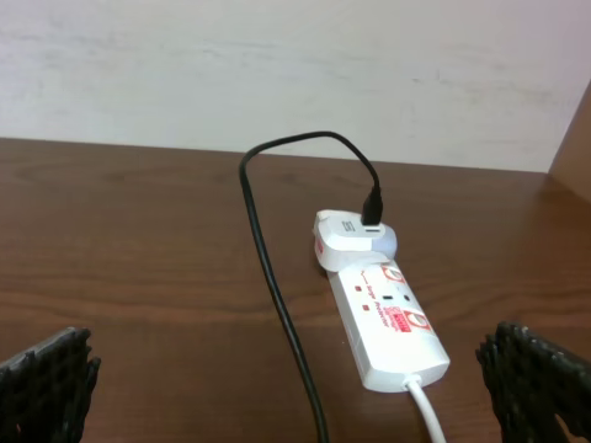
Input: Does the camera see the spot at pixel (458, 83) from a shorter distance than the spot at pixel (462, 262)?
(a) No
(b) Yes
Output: a
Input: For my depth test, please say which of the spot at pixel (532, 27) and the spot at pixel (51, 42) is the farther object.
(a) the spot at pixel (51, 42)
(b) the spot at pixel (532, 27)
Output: b
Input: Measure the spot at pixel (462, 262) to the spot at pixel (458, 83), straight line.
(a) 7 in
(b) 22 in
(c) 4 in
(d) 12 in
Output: d
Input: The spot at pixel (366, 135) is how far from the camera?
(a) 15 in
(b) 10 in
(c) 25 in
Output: c
